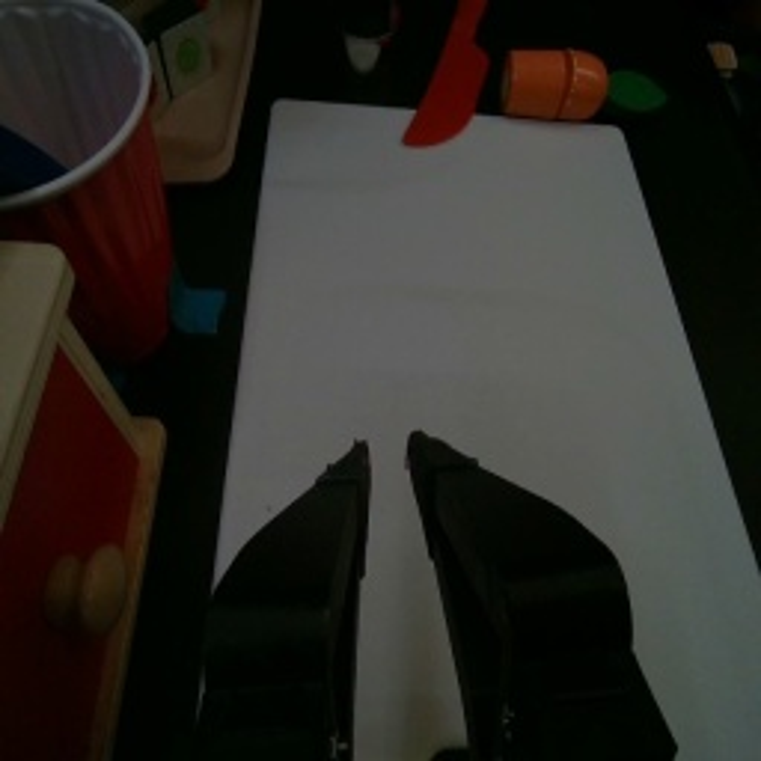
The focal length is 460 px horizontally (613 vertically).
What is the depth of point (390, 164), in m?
0.294
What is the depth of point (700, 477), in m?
0.230
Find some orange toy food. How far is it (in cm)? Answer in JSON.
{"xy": [557, 84], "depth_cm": 30.2}
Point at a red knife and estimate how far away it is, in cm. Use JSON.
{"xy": [450, 75], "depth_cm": 33.1}
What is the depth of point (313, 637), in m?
0.069
